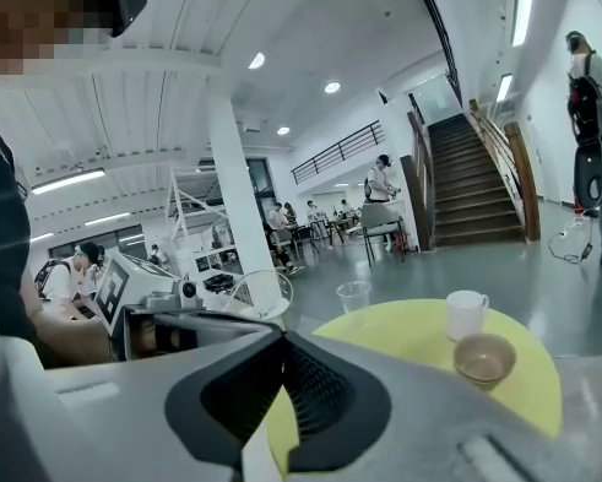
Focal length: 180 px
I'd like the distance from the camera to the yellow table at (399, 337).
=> 42 cm.
